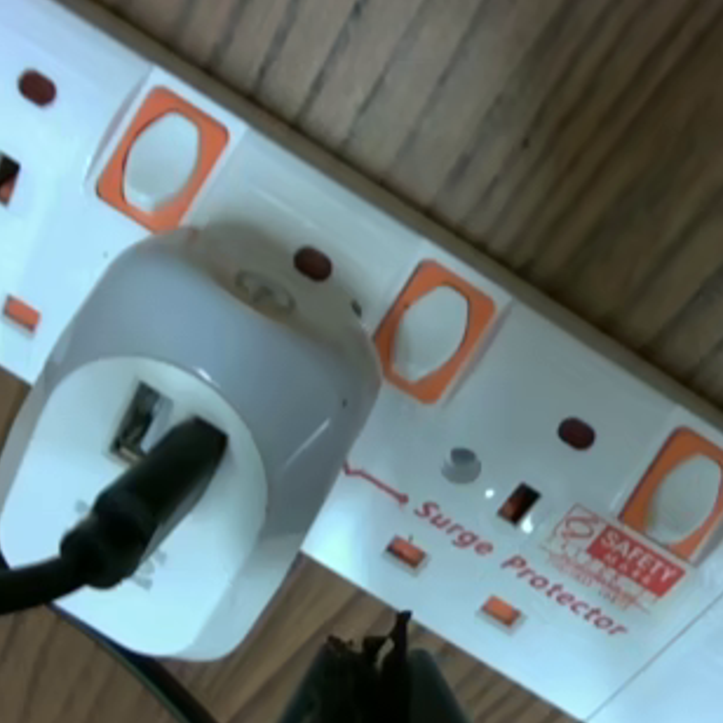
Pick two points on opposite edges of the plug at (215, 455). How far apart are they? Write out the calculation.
Physical size ~ 4.5 cm
Edge pixels: (44, 364), (318, 510)
Size in pixels = sqrt((318 - 44)**2 + (510 - 364)**2) = 310 px
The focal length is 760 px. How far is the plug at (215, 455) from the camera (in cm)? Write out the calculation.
Distance = focal length * physical size / size in pixels = 760 * 4.5 / 310 = 11.0 cm
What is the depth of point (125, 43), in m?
0.13
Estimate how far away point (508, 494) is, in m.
0.14
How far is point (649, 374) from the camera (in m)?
0.14
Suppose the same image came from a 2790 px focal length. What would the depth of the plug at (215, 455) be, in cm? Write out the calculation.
Distance = focal length * physical size / size in pixels = 2790 * 4.5 / 310 = 40.5 cm
